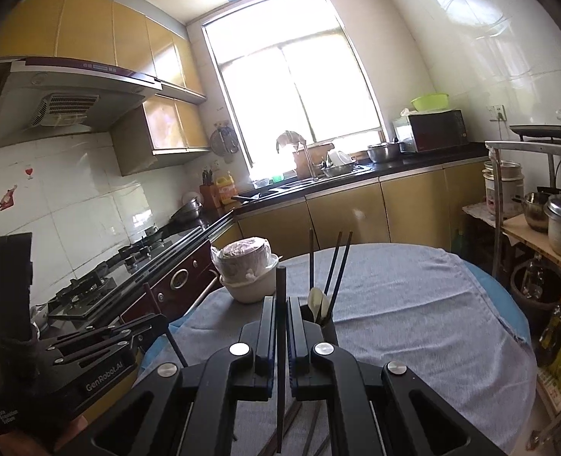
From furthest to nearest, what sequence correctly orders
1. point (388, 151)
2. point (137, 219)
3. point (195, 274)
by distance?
point (388, 151) → point (137, 219) → point (195, 274)

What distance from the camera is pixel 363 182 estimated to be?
1.20 meters

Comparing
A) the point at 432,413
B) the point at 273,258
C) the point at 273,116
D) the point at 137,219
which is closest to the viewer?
the point at 432,413

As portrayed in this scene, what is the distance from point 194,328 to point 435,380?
58.9 centimetres

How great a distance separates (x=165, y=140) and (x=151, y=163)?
16.9 centimetres

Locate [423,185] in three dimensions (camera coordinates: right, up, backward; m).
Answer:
(0.797, 0.250, -1.129)

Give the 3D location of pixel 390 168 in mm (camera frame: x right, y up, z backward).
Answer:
(598, 330, -1154)

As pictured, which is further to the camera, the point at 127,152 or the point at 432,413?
the point at 127,152

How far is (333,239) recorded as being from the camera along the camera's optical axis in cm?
131.5

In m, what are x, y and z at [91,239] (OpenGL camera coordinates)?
(-0.974, -0.045, -0.926)

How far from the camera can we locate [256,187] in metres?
1.88

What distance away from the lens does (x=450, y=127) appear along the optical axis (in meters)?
1.13

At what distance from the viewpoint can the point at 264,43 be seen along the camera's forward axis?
61.16 inches

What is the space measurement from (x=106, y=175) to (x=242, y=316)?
119.9 centimetres

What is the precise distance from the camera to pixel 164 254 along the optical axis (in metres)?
0.80

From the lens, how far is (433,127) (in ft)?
3.81

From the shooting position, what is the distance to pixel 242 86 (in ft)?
5.61

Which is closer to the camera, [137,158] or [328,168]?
[137,158]

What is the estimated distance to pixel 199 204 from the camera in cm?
163.6

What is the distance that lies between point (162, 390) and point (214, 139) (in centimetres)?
197.0

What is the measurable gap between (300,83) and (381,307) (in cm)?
178.7

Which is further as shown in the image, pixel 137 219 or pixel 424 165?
pixel 137 219

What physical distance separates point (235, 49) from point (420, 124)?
1.61 m
